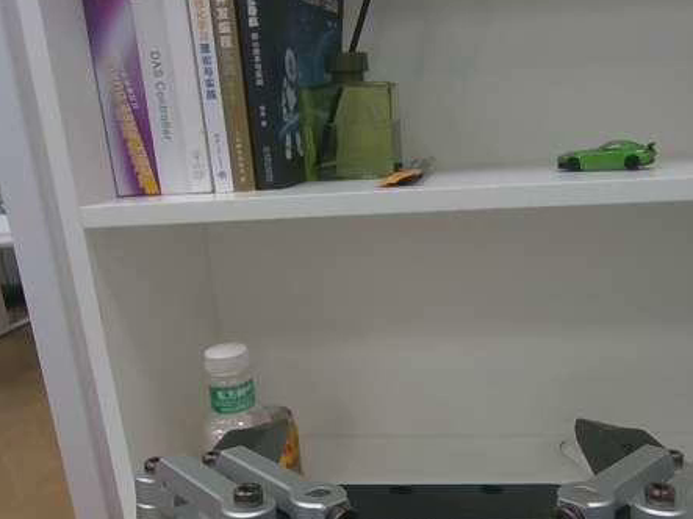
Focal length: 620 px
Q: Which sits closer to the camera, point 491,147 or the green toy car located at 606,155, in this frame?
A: The green toy car located at 606,155
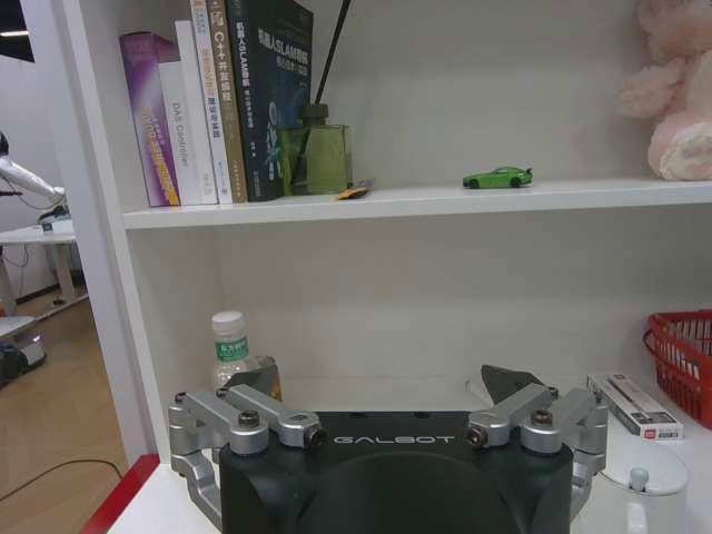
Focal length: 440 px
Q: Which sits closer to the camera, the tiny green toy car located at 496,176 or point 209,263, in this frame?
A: The tiny green toy car located at 496,176
